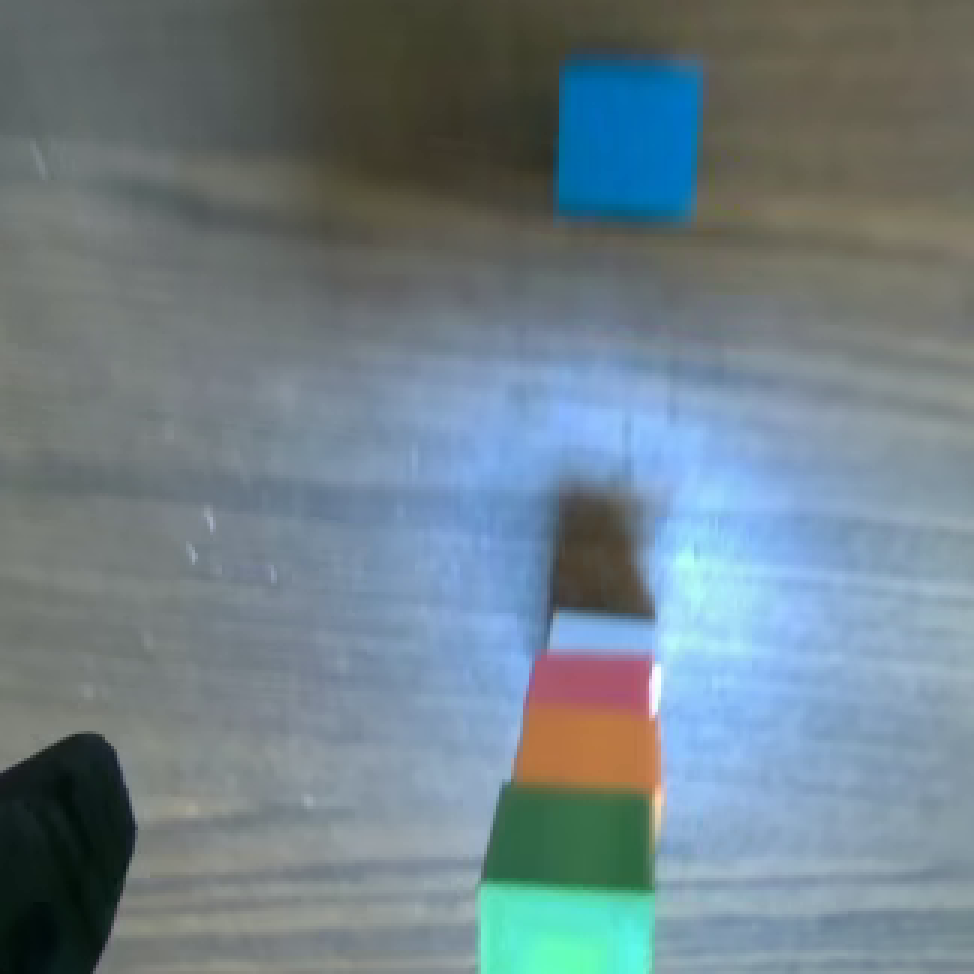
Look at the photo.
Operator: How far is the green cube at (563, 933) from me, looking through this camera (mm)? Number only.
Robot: 144
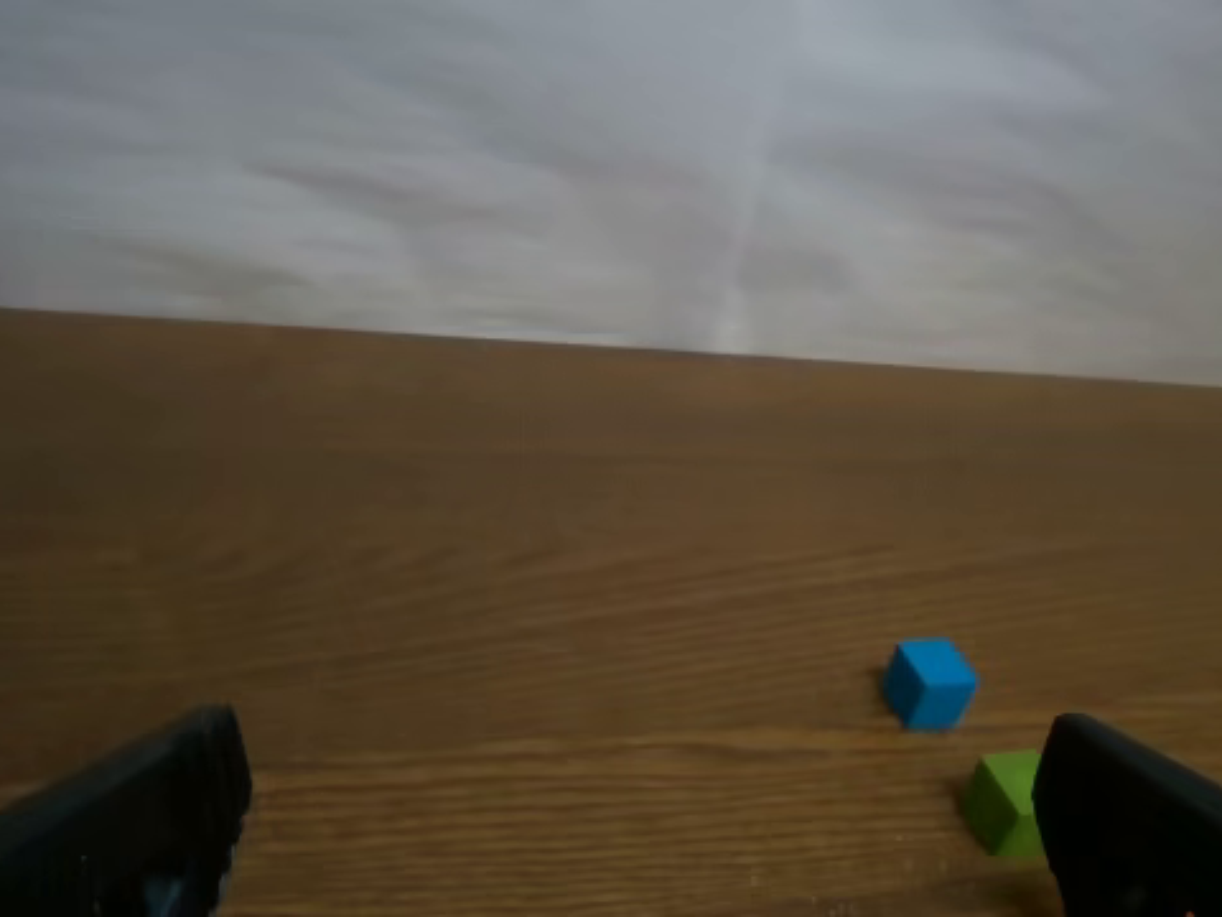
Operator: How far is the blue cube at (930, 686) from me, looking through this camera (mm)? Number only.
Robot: 341
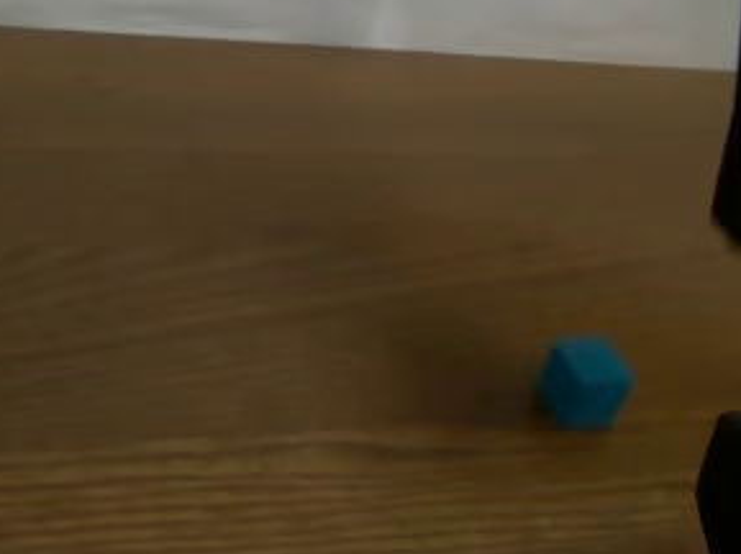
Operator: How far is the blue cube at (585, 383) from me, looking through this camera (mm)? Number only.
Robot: 342
